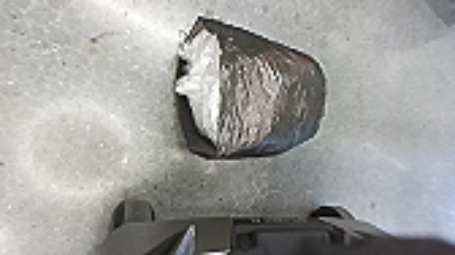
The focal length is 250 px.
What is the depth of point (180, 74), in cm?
63.0
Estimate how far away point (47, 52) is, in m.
0.508
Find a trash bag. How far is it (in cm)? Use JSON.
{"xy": [250, 93], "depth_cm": 47.9}
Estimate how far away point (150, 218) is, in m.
0.470
